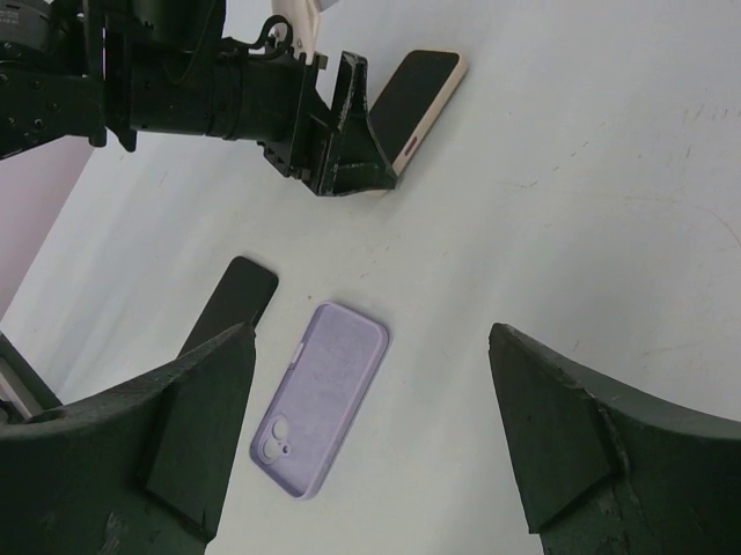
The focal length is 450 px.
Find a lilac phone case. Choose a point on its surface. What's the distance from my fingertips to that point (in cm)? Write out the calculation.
Where the fingertips would meet: pixel (372, 331), depth: about 14.9 cm
Lilac phone case: pixel (317, 399), depth: about 37.7 cm
Ahead = object depth - fingertip depth = 37.7 - 14.9 = 22.8 cm
Right of the fingertips: about -4.7 cm
Down from the fingertips: about 8.2 cm
Distance = sqrt(ahead^2 + right^2 + down^2) = sqrt(22.8^2 + (-4.7)^2 + 8.2^2) = 24.7 cm
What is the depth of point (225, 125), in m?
0.300
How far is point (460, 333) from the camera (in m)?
0.335
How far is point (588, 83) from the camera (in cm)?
34.7
